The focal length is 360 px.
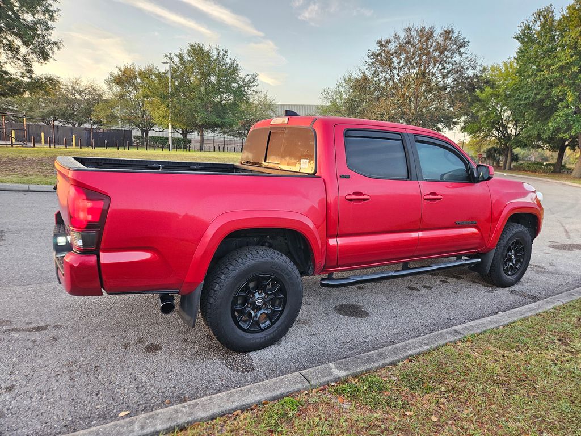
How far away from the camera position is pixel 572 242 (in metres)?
7.16

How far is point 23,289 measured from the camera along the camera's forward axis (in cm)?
380

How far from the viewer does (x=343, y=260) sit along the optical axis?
328 cm

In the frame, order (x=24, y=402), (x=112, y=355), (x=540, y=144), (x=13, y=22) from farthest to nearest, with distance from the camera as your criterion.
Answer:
1. (x=540, y=144)
2. (x=13, y=22)
3. (x=112, y=355)
4. (x=24, y=402)

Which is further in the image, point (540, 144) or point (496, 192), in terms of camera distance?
point (540, 144)

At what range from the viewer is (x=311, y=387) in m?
2.40

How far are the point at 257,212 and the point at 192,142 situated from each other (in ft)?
183

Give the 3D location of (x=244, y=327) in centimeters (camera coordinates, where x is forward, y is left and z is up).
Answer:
(287, 37, -88)

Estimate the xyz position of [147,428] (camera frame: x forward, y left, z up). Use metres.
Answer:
(1.97, 0.79, -1.16)

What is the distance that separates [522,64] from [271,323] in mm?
34334

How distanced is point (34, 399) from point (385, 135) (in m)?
3.51

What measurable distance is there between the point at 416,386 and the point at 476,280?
3043 millimetres

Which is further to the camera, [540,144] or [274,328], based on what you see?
[540,144]

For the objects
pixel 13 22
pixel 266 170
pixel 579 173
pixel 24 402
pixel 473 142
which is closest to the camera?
pixel 24 402

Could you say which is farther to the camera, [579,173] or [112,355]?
[579,173]

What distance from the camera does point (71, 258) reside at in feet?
7.64

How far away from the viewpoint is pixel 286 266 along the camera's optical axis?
2887 millimetres

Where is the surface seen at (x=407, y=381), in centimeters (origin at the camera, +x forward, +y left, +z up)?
(247, -81, -113)

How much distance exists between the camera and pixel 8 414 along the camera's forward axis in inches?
83.3

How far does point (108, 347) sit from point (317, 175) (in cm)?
222

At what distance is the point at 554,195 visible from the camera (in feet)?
51.6

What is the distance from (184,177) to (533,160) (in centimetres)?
6990

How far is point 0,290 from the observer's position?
373 cm
